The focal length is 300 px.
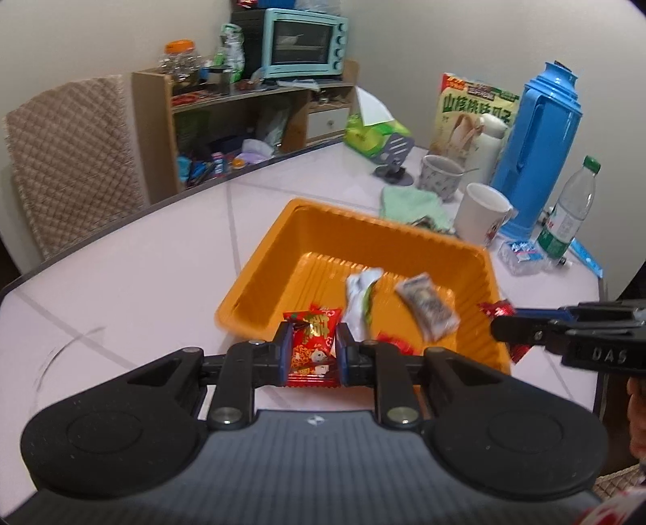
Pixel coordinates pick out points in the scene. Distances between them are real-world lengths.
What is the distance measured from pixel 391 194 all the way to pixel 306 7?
3.622ft

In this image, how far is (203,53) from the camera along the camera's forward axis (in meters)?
0.994

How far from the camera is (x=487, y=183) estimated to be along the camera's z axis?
1.871 ft

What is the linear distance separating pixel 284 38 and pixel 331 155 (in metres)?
0.717

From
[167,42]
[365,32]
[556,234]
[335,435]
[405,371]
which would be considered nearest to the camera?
[335,435]

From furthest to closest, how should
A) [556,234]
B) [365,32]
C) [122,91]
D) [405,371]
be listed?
1. [365,32]
2. [122,91]
3. [556,234]
4. [405,371]

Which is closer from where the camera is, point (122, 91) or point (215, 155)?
point (122, 91)

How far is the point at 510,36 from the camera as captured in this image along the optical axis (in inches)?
27.46

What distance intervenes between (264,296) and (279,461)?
0.266 metres

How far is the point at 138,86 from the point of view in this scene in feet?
2.741

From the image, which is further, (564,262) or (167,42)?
(167,42)

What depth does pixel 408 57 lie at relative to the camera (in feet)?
3.338

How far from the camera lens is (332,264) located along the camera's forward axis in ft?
1.318

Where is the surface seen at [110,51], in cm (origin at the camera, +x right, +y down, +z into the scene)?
(-75.6, -75.2, 72.2)

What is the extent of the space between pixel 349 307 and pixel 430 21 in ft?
3.912

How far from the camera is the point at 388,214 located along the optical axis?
47.5 centimetres

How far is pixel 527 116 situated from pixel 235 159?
40.28 inches

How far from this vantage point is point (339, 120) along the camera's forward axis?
1.305 m

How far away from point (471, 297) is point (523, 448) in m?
0.334

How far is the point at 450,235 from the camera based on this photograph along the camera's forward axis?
0.463m

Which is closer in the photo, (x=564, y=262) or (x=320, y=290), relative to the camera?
(x=320, y=290)

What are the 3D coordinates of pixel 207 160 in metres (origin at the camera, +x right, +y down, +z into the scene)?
(-0.422, -0.371, 1.088)

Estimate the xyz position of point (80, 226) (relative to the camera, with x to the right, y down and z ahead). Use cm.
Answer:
(-81.1, -10.0, 80.5)
